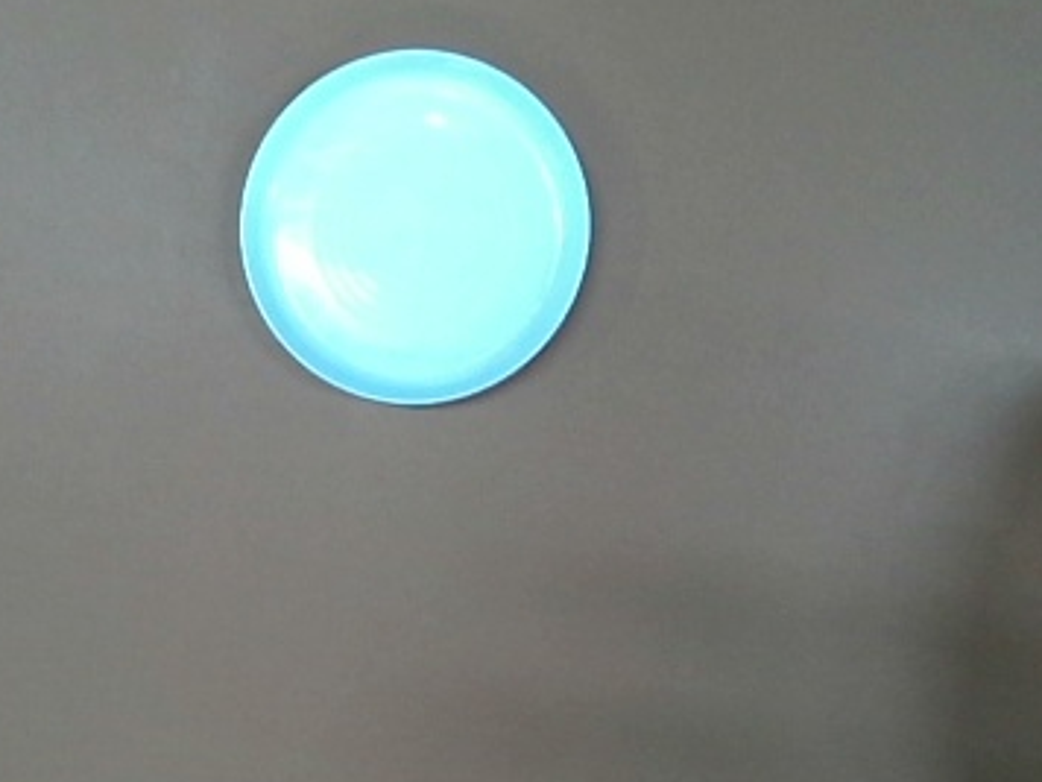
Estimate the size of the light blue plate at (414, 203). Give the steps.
Real size ~ 18.5 cm
Edges: (415, 51), (415, 402)
Size in pixels = 402 - 51 = 351 px
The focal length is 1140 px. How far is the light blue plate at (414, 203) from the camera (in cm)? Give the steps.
Distance = focal length * real size / size in pixels = 1140 * 18.5 / 351 = 60.1 cm
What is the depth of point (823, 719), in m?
0.63
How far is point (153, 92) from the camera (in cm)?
61.7
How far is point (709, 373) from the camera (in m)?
0.62
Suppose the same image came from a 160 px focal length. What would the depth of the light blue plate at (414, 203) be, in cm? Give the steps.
Distance = focal length * real size / size in pixels = 160 * 18.5 / 351 = 8.4 cm
